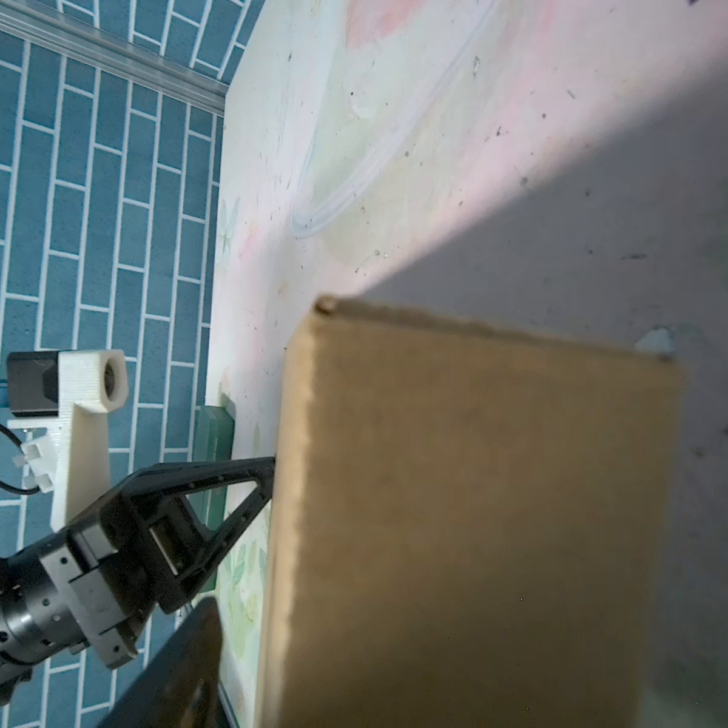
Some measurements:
<question>To aim at the box seen at (497, 595), where should the TCP go, across and up or down, in mm? A rough figure will do.</question>
<answer>right 27 and up 26</answer>
<question>How far is the box seen at (497, 595) from me, looking through this camera, in mm? A rough figure will do. Number only.</question>
<answer>69</answer>
